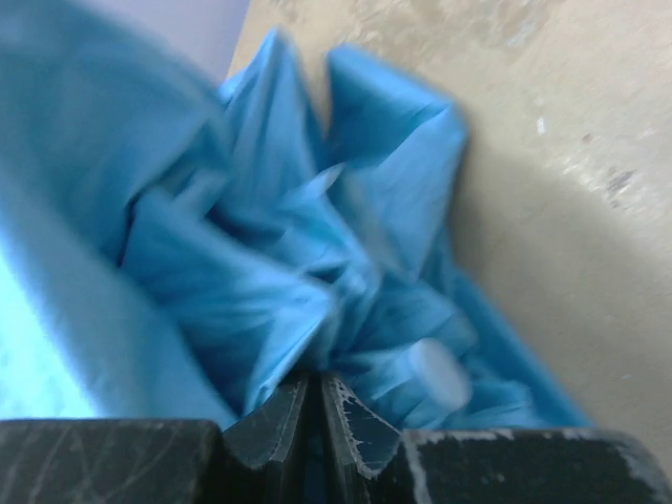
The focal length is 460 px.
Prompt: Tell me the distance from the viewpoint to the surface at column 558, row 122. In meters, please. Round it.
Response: 0.25 m

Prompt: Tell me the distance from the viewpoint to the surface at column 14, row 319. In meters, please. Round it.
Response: 0.13 m

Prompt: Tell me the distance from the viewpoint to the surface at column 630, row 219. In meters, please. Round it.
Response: 0.22 m

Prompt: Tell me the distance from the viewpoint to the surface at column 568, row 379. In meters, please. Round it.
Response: 0.23 m

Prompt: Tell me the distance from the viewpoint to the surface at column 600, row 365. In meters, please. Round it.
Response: 0.22 m

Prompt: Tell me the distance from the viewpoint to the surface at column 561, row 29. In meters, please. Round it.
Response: 0.25 m

